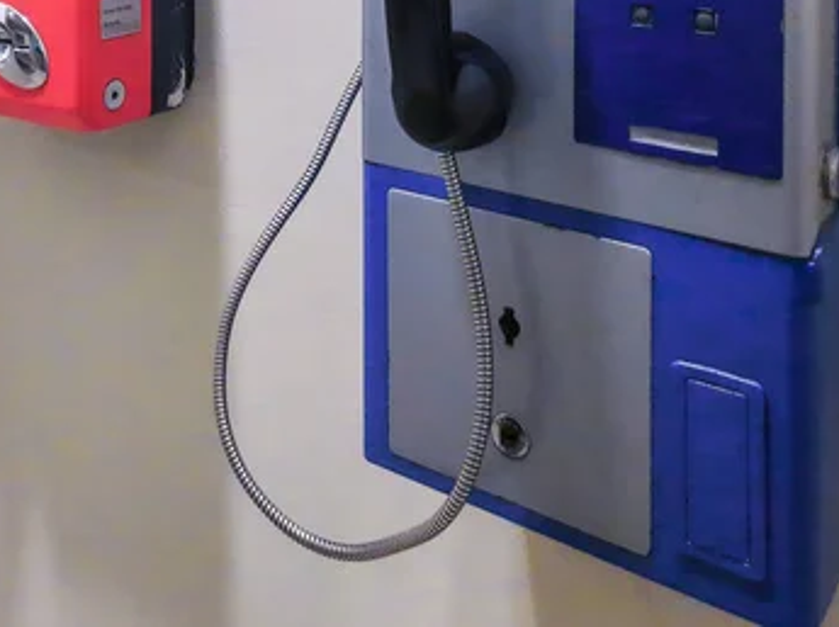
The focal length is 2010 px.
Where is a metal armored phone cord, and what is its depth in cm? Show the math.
Position in the image: (482, 360)
Endpoints: (361, 69), (365, 560)
Size in pixels = √((365 - 361)² + (560 - 69)²) = 491 px
True size ≈ 30.6 cm
Distance from the camera = focal length · true size / size in pixels = 2010 · 30.6 / 491 = 125.3 cm
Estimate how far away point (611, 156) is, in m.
1.189
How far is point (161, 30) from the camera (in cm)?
154.5
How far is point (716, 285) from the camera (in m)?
1.159
